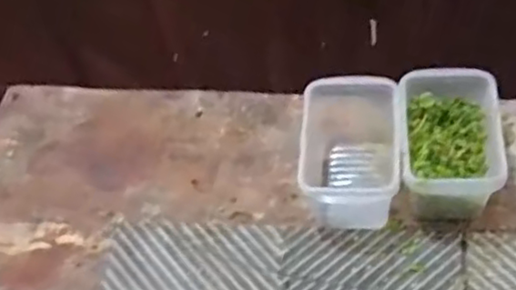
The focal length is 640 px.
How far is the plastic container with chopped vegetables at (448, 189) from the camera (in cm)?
72.4
